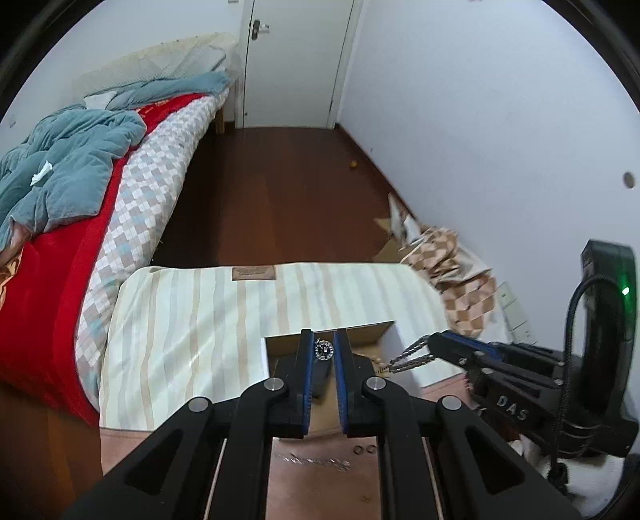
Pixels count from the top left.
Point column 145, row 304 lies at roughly 32 centimeters from the camera.
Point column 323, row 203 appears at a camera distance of 130 centimeters.
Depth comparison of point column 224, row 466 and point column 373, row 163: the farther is point column 373, row 163.
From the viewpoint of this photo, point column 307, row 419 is 6 centimeters away.
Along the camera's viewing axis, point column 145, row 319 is 31 centimeters out.
